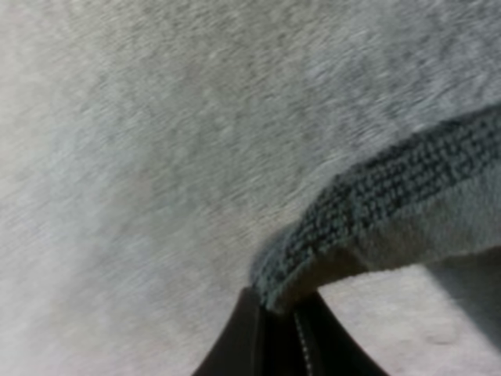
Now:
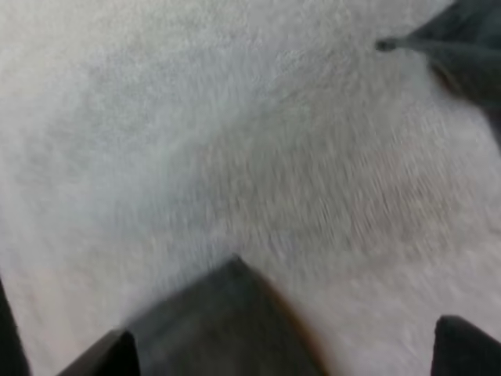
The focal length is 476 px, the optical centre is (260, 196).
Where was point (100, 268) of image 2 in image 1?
out of view
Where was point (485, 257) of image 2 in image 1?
out of view
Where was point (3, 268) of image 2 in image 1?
out of view
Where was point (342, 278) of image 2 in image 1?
out of view
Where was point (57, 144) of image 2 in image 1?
out of view
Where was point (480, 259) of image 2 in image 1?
out of view
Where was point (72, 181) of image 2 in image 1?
out of view
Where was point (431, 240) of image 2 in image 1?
out of view
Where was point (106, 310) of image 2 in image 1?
out of view
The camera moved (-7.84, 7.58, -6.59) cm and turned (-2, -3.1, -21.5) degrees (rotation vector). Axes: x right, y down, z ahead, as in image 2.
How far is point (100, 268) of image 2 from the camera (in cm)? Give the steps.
In image 1: out of view, so can't triangulate
Depth by eye ≈ 40.3 cm
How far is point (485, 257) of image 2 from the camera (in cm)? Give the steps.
In image 1: out of view, so can't triangulate
Depth by eye ≈ 27.0 cm
